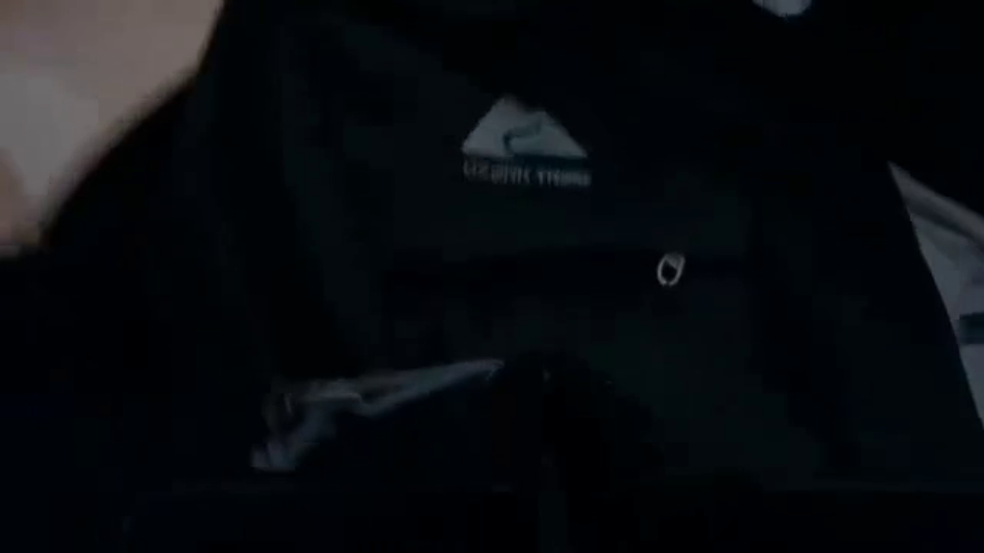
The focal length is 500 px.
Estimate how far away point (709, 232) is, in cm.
21.7
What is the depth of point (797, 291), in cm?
21.2
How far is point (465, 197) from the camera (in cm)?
21.5
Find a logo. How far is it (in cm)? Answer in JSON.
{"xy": [520, 151], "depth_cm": 22.4}
